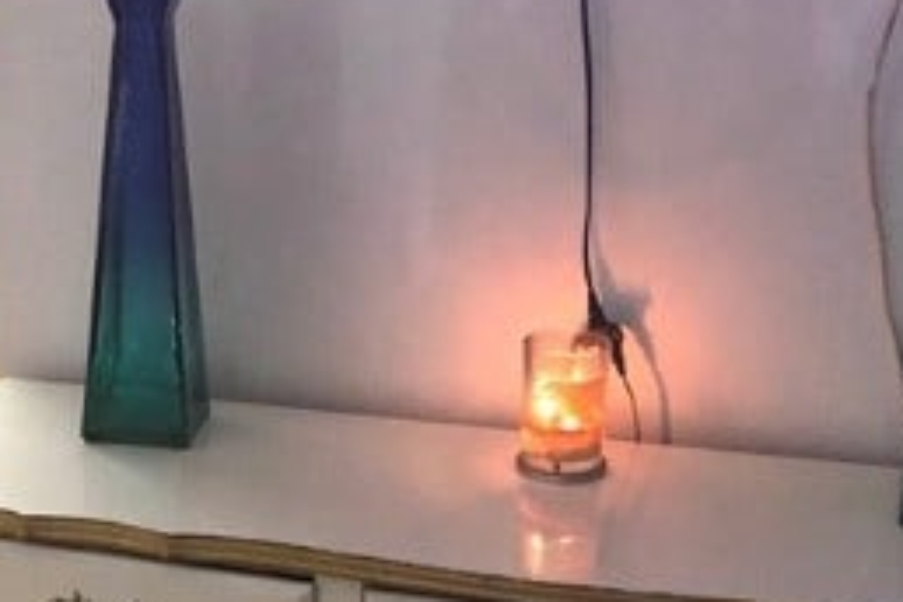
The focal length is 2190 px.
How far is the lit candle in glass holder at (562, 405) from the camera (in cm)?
236.5
